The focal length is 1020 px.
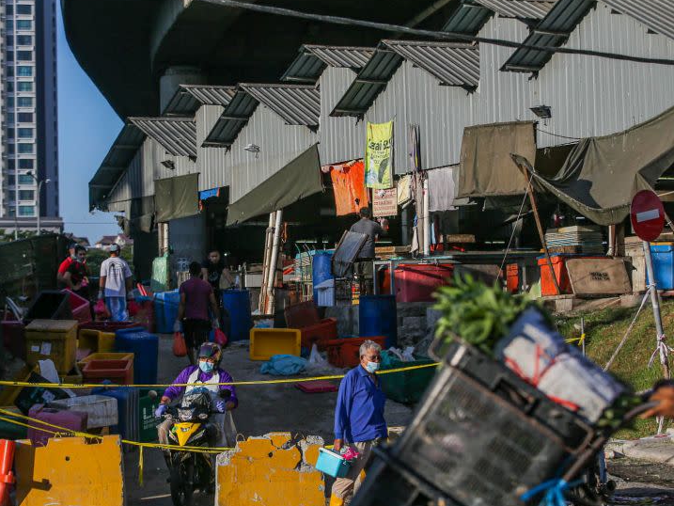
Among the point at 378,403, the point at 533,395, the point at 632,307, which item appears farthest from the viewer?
the point at 632,307

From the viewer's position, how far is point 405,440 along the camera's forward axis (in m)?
4.01

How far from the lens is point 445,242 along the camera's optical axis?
23.5 metres

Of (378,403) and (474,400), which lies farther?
(378,403)

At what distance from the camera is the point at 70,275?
21.5 metres

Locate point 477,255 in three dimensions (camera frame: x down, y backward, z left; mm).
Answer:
(49, -20906, -2847)

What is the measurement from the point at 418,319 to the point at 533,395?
15750mm

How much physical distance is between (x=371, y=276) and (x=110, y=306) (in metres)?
5.75

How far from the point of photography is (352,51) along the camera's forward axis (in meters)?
26.4

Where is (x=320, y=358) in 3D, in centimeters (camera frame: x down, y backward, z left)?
(186, -1796, 30)

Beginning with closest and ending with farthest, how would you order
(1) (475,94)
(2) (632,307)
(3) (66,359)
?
1. (3) (66,359)
2. (2) (632,307)
3. (1) (475,94)

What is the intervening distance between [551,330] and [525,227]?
22.9 m

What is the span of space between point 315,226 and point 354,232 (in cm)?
1759

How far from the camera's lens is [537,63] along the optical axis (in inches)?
792

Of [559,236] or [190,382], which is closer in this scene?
[190,382]

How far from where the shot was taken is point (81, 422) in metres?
11.0

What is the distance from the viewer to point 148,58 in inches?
2023

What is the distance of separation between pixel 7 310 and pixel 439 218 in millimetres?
10064

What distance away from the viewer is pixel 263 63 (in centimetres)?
4406

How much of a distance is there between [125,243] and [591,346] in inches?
1666

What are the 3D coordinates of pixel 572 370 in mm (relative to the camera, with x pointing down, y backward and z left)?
(432, -3796, -867)

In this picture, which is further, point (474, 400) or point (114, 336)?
point (114, 336)

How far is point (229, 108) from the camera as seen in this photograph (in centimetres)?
3190
